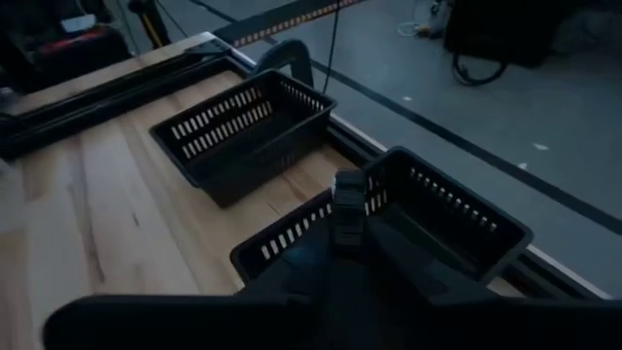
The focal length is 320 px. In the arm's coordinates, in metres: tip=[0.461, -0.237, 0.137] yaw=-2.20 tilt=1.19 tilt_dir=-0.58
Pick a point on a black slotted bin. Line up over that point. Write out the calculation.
Black slotted bin: at (236, 139)
Going straight down, the gripper lands at: (345, 229)
Error right in the image ≈ -0.115 m
Error up in the image ≈ 0.229 m
Image right, in the arm's axes = (cos(yaw), sin(yaw)) = (cos(-2.20), sin(-2.20)) = (-0.589, -0.808)
Image up, in the arm's axes = (-sin(yaw), cos(yaw)) = (0.808, -0.589)
Move = error right · image right + error up · image up = -0.115 · (-0.589, -0.808) + 0.229 · (0.808, -0.589) = (0.253, -0.042) m
Target = tip + move = (0.461, -0.237) + (0.253, -0.042) = (0.714, -0.279) m
Distance to move = √(0.253² + (-0.042)²) = 0.256 m
Lined up to begin with (within 0.02 m)? 0.256 ≥ 0.02, so no
